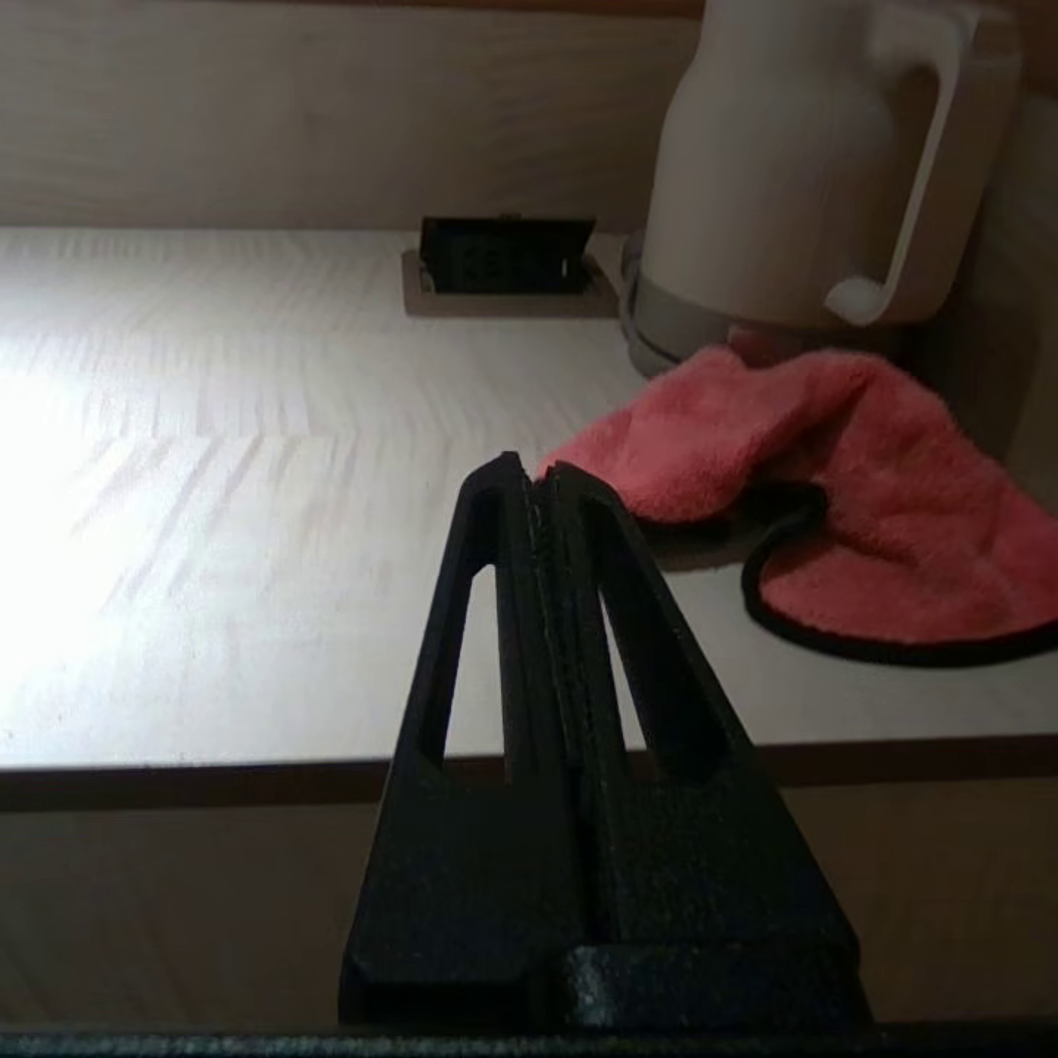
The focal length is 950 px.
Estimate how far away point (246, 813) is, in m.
0.289
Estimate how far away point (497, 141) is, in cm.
68.7
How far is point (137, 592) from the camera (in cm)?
34.6
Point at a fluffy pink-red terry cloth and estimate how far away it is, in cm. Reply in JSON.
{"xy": [913, 567], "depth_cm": 35.3}
